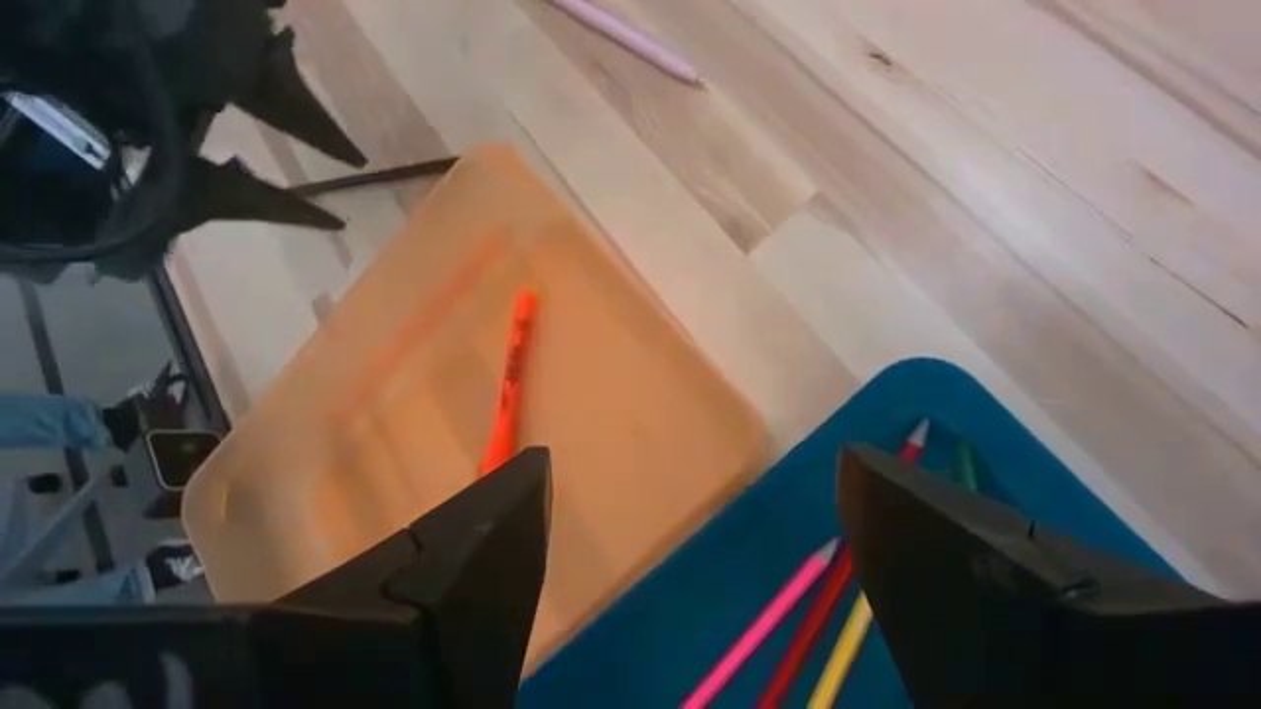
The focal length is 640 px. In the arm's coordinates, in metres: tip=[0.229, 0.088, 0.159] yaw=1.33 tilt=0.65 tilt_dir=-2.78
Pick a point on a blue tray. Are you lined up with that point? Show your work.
Blue tray: pixel (637, 660)
Where the gripper would land if lowered vertically: (803, 465)
Gap right in the image ~ -0.084 m
Gap up in the image ~ -0.086 m
Image right, in the arm's axes = (cos(yaw), sin(yaw)) = (cos(1.33), sin(1.33)) = (0.238, 0.971)
Image up, in the arm's axes = (-sin(yaw), cos(yaw)) = (-0.971, 0.238)
Move = gap right * image right + gap up * image up = -0.084 * (0.238, 0.971) + (-0.086) * (-0.971, 0.238) = (0.064, -0.102) m
New position = tip + move = (0.229, 0.088) + (0.064, -0.102) = (0.293, -0.014) m
Length of the move = sqrt(0.064**2 + (-0.102)**2) = 0.120 m
Lined up (within 0.02 m)? 0.120 >= 0.02, so no
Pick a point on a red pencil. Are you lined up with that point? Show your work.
Red pencil: pixel (795, 656)
Where the gripper would land if lowered vertically: (803, 465)
Gap right in the image ~ -0.014 m
Gap up in the image ~ -0.077 m
Image right, in the arm's axes = (cos(yaw), sin(yaw)) = (cos(1.33), sin(1.33)) = (0.238, 0.971)
Image up, in the arm's axes = (-sin(yaw), cos(yaw)) = (-0.971, 0.238)
Move = gap right * image right + gap up * image up = -0.014 * (0.238, 0.971) + (-0.077) * (-0.971, 0.238) = (0.071, -0.032) m
New position = tip + move = (0.229, 0.088) + (0.071, -0.032) = (0.300, 0.056) m
Length of the move = sqrt(0.071**2 + (-0.032)**2) = 0.078 m
Lined up (within 0.02 m)? 0.078 >= 0.02, so no
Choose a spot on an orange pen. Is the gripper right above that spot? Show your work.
Orange pen: pixel (515, 367)
Where the gripper would land if lowered vertically: (803, 465)
Gap right in the image ~ -0.152 m
Gap up in the image ~ 0.049 m
Image right, in the arm's axes = (cos(yaw), sin(yaw)) = (cos(1.33), sin(1.33)) = (0.238, 0.971)
Image up, in the arm's axes = (-sin(yaw), cos(yaw)) = (-0.971, 0.238)
Move = gap right * image right + gap up * image up = -0.152 * (0.238, 0.971) + 0.049 * (-0.971, 0.238) = (-0.084, -0.136) m
New position = tip + move = (0.229, 0.088) + (-0.084, -0.136) = (0.145, -0.048) m
Length of the move = sqrt((-0.084)**2 + (-0.136)**2) = 0.160 m
Lined up (within 0.02 m)? 0.160 >= 0.02, so no
